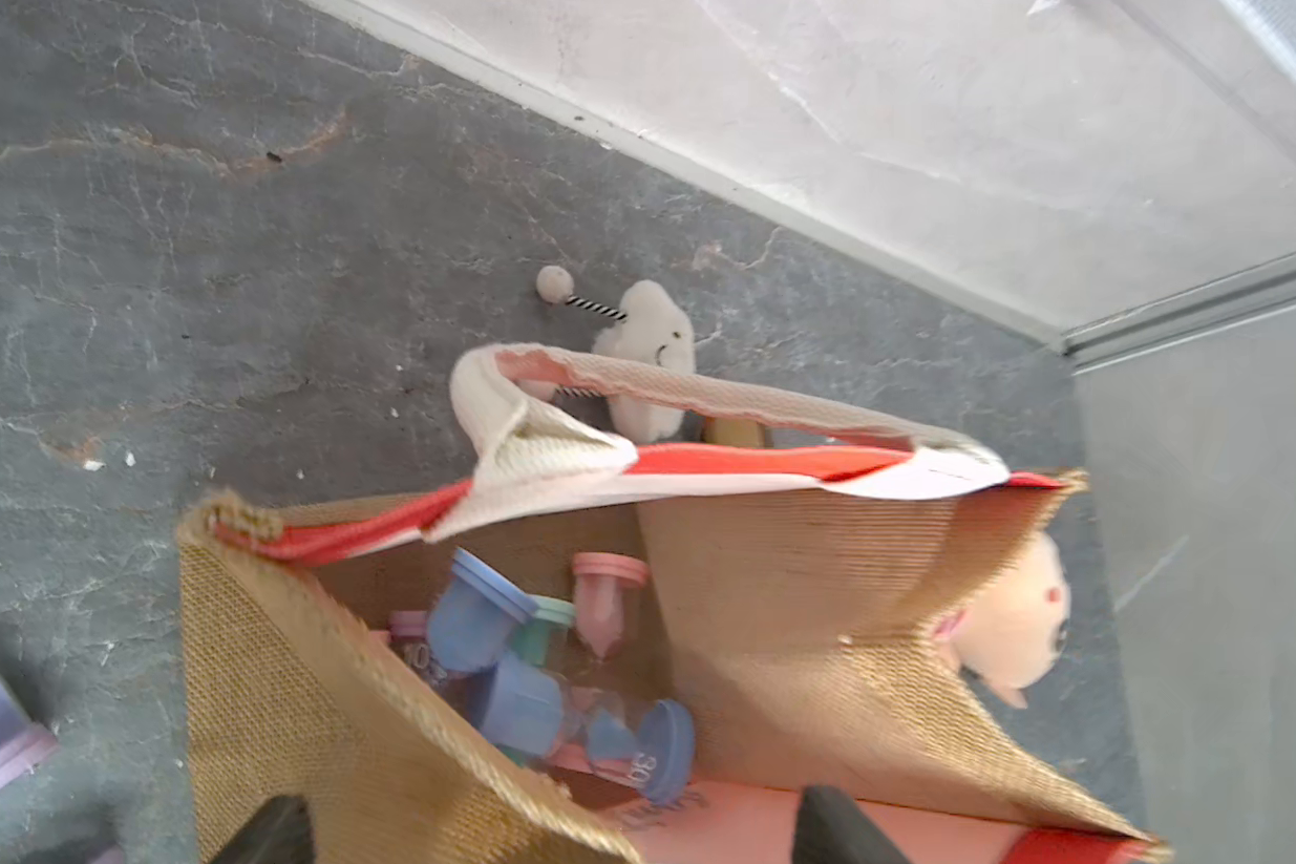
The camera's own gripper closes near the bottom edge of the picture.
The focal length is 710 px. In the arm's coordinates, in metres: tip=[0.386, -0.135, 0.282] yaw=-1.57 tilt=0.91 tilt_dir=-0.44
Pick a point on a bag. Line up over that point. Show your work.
Bag: at (818, 555)
Spot straight below the gripper: (270, 737)
Offset right in the image ≈ 0.160 m
Offset up in the image ≈ 0.062 m
Image right, in the arm's axes = (cos(yaw), sin(yaw)) = (cos(-1.57), sin(-1.57)) = (0.001, -1.000)
Image up, in the arm's axes = (-sin(yaw), cos(yaw)) = (1.000, 0.001)
Move = offset right × image right + offset up × image up = 0.160 × (0.001, -1.000) + 0.062 × (1.000, 0.001) = (0.062, -0.160) m
Target = tip + move = (0.386, -0.135) + (0.062, -0.160) = (0.448, -0.295) m
Distance to move = √(0.062² + (-0.160)²) = 0.172 m
Already lined up (within 0.02 m)? 0.172 ≥ 0.02, so no
